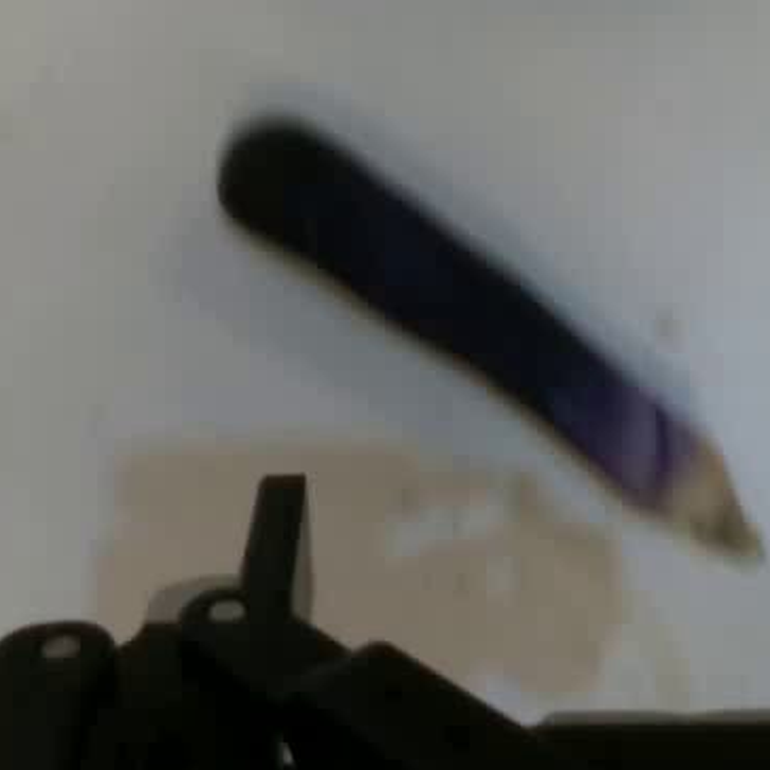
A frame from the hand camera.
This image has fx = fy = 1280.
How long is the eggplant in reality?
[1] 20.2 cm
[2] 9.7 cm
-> [1]
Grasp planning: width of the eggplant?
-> 3.2 cm
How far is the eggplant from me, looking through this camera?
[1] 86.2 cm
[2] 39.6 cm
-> [2]
